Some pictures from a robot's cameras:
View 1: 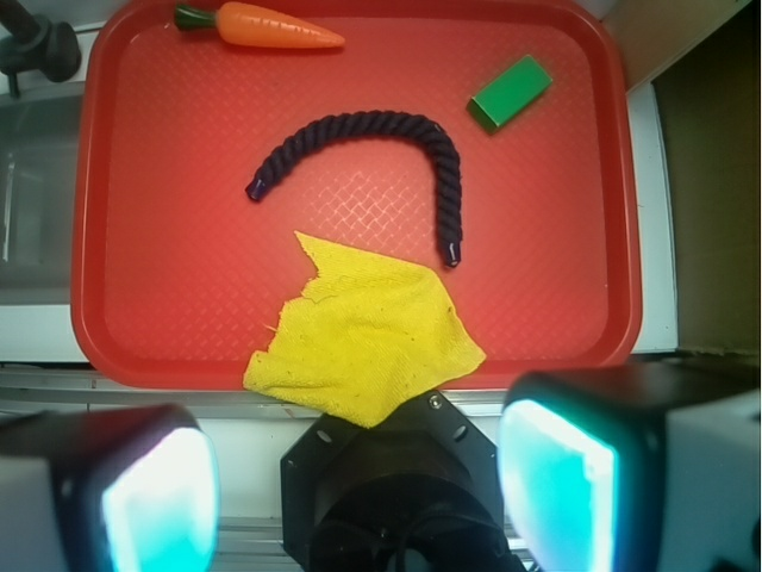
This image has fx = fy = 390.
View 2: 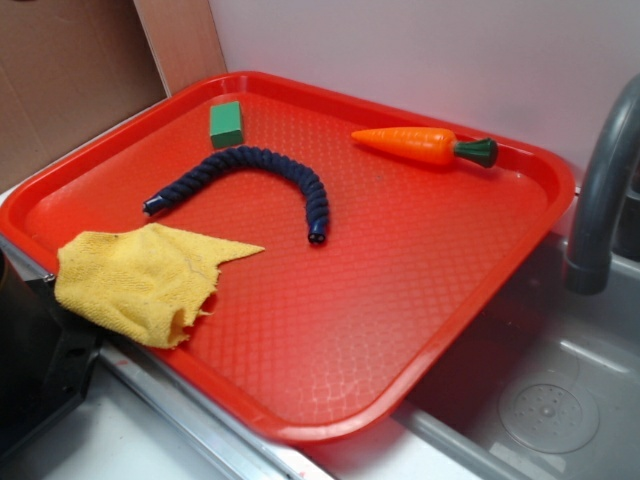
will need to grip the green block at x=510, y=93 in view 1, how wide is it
0.029 meters
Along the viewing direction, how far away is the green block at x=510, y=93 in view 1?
0.274 meters
